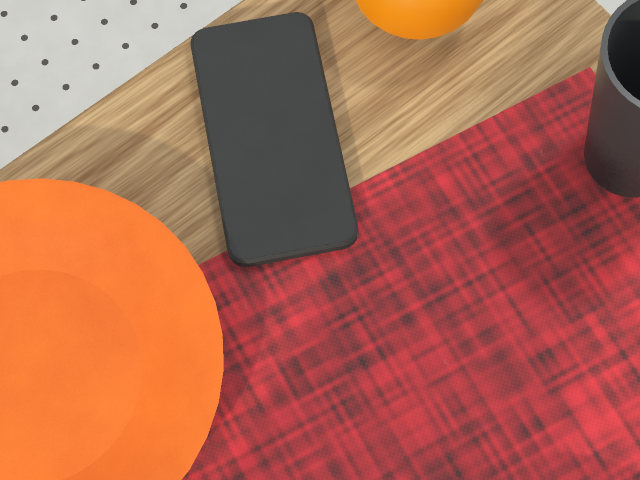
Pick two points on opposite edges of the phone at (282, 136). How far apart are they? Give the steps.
Real span ≈ 6.9 cm
Endpoints: (209, 150), (335, 127)
Span in the image = √((335 - 209)² + (150 - 127)²) = 128 px
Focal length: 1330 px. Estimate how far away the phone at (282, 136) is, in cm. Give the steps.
Distance from the camera = focal length × real span / span in the image = 1330 × 6.9 / 128 = 71.7 cm
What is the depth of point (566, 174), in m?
0.712
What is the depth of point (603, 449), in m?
0.656
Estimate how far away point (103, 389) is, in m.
0.668
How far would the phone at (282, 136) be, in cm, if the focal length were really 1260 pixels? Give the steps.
Distance from the camera = focal length × real span / span in the image = 1260 × 6.9 / 128 = 67.9 cm
